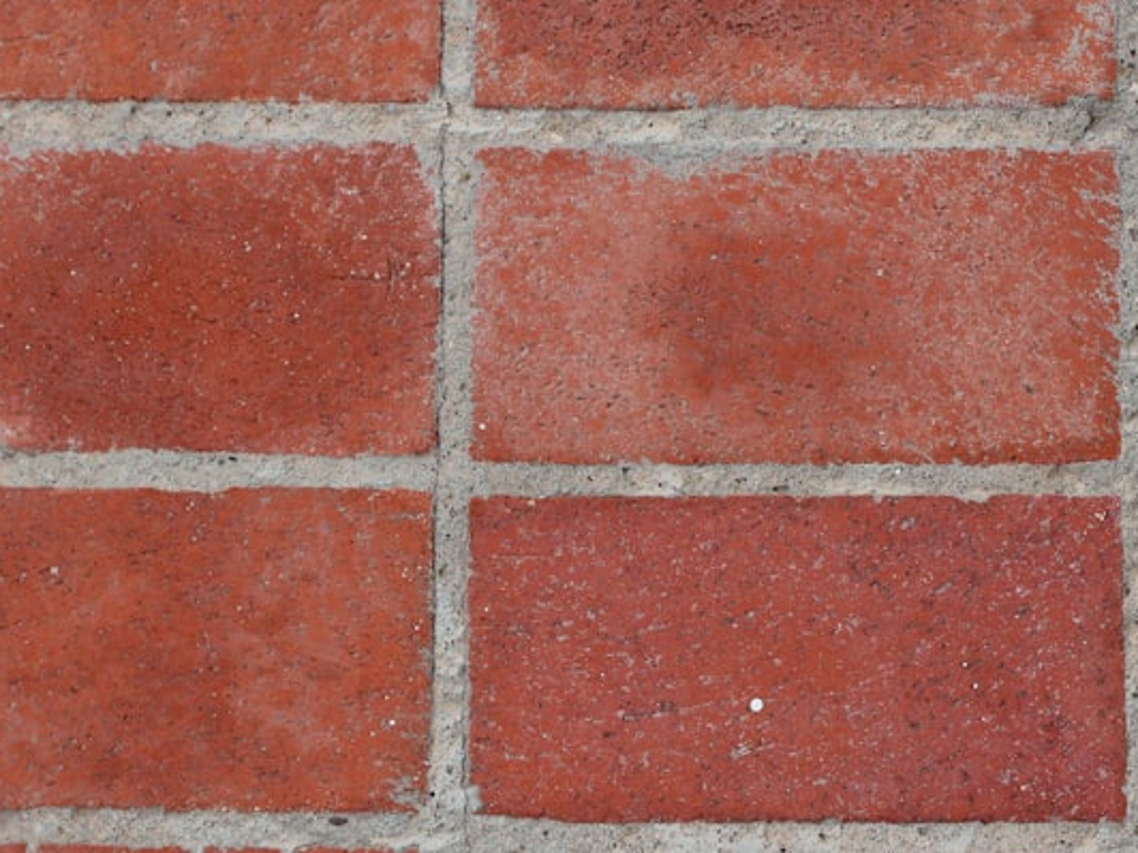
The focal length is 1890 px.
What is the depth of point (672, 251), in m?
0.583
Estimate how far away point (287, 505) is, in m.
0.581
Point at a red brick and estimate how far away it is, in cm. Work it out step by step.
Pixel: (796, 311)
Opposite edges: (482, 311), (1111, 304)
Apparent span = √((1111 - 482)² + (311 - 304)²) = 629 px
Physical span ≈ 19.4 cm
Distance from the camera = focal length × physical span / apparent span = 1890 × 19.4 / 629 = 58.3 cm
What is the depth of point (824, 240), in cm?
58.3
